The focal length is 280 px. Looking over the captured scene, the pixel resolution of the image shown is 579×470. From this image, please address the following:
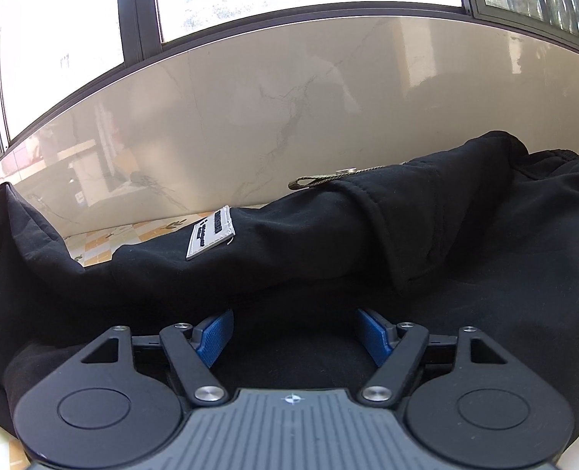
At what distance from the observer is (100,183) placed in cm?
47.1

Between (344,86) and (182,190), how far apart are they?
0.313 metres

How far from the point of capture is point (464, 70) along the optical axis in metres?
0.318

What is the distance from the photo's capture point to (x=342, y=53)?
0.337m

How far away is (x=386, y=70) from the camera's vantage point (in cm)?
34.2

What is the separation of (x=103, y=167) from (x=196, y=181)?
204mm

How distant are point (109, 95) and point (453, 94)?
56.5 centimetres

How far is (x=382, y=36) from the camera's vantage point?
317 millimetres

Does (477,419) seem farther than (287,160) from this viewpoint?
No

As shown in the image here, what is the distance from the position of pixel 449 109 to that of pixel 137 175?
53.5cm

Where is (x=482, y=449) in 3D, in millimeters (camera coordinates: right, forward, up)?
(35, 31, -39)

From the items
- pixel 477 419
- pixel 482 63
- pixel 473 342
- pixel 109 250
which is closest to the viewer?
pixel 477 419

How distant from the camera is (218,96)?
1.256 ft

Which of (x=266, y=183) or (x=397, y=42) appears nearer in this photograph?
(x=397, y=42)

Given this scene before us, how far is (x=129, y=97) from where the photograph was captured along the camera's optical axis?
0.386 metres

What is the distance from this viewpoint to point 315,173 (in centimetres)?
43.1

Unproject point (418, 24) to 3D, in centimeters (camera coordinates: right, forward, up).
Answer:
(18.6, 29.8, 30.7)
